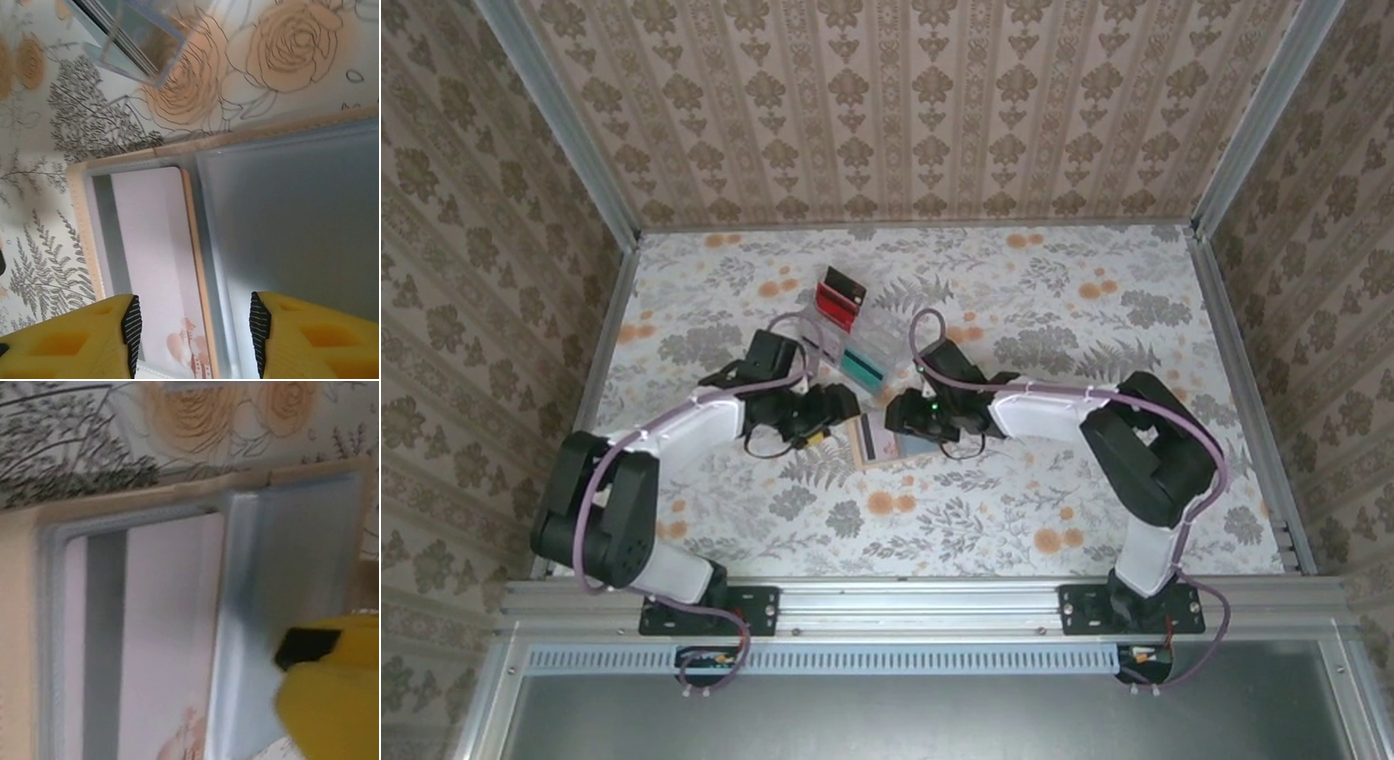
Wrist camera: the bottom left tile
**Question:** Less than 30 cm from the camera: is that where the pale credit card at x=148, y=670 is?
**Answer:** yes

